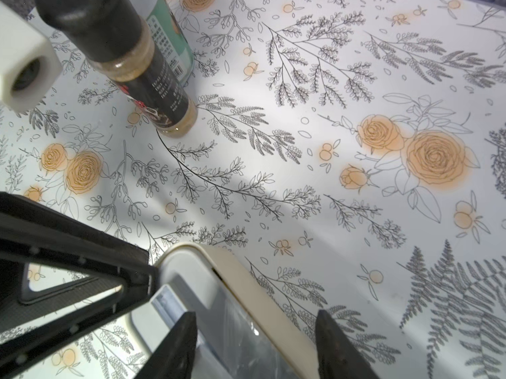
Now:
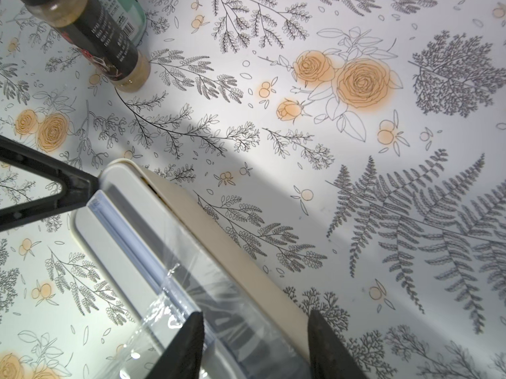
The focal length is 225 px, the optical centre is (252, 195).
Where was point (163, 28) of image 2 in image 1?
[212, 71]
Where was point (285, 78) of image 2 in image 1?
[349, 142]
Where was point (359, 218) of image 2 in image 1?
[436, 310]
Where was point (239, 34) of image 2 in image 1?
[297, 88]
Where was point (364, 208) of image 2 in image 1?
[442, 299]
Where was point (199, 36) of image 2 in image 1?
[252, 85]
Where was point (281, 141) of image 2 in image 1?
[345, 211]
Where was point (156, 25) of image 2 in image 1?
[205, 67]
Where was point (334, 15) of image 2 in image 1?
[402, 80]
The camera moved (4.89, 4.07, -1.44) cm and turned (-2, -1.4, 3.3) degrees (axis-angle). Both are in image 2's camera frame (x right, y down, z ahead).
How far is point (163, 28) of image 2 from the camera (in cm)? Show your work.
In image 1: (212, 71)
Lens distortion: small, but non-square pixels can throw off triangulation
Depth ≈ 22.0 cm
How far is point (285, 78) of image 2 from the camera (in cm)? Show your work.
In image 1: (349, 142)
Lens distortion: small, but non-square pixels can throw off triangulation
Depth ≈ 18.4 cm
